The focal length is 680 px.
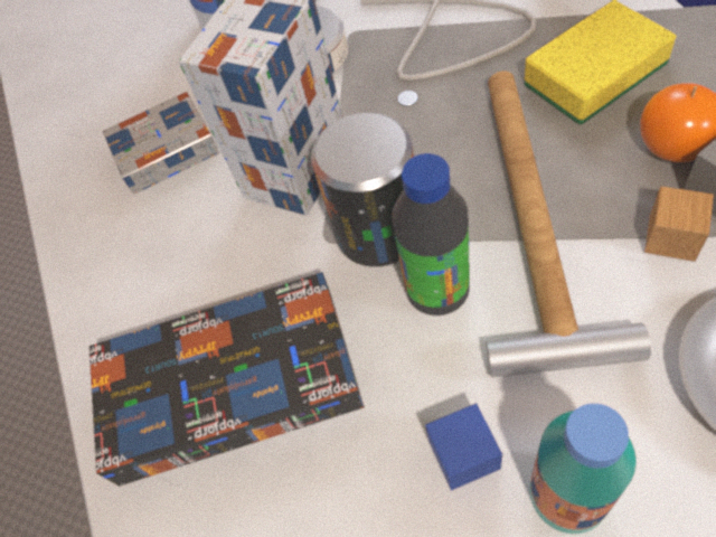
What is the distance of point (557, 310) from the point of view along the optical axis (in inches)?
19.43

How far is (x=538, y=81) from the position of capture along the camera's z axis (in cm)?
62.3

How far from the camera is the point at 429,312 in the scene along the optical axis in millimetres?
534

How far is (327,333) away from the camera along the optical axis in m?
0.50

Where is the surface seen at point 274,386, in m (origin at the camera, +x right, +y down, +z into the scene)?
(-0.059, 0.084, 0.484)

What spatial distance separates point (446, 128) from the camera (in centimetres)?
63.4

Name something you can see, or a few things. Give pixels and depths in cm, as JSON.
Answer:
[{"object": "box", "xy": [265, 95], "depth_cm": 48.4}, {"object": "hammer", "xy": [547, 269], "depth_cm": 51.2}, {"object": "sponge", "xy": [597, 60], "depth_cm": 60.5}, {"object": "block", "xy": [464, 446], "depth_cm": 44.1}]

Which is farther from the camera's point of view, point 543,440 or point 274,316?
point 274,316

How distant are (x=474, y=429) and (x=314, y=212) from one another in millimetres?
252

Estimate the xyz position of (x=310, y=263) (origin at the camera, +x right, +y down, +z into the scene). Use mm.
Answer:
(-40, -4, 580)

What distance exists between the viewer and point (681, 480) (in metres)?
0.45

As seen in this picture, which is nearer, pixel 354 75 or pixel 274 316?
pixel 274 316

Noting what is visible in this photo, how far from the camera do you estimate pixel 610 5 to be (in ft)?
2.10

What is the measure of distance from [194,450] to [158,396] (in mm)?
47

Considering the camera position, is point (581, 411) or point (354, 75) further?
point (354, 75)

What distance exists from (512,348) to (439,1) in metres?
0.42

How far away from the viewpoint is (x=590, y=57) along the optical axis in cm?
60.8

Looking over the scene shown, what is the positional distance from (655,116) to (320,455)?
0.37 meters
